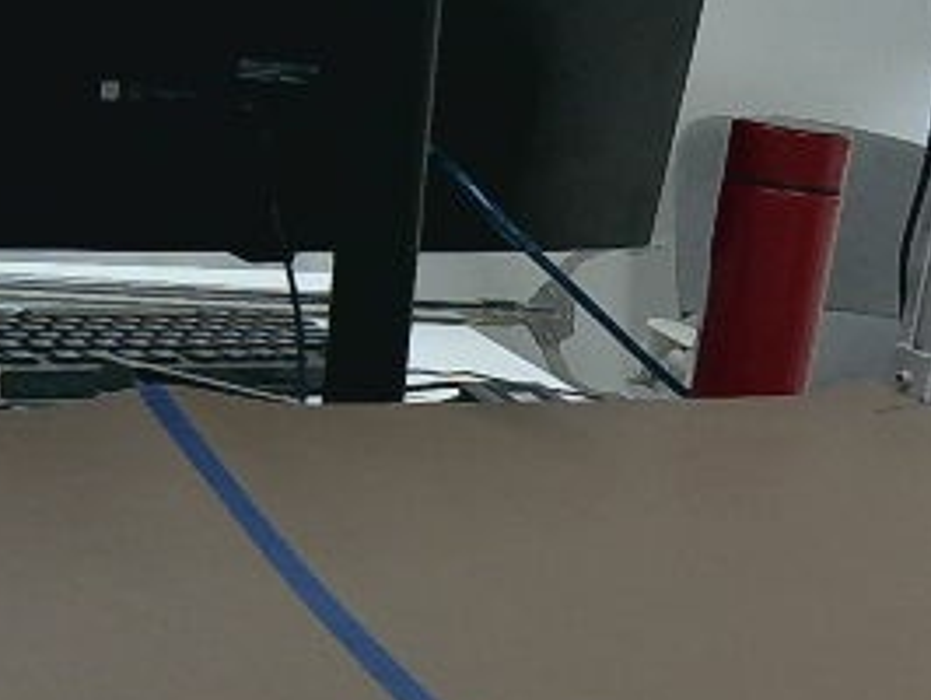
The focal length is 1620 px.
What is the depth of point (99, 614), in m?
0.431
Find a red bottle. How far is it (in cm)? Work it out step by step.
Location: (778, 187)
Endpoints: (711, 254), (829, 274)
Apparent size = √((829 - 711)² + (274 - 254)²) = 120 px
Physical size ≈ 6.1 cm
Distance from the camera = focal length · physical size / apparent size = 1620 · 6.1 / 120 = 82.3 cm
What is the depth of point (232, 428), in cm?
59.1
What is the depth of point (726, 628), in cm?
48.7
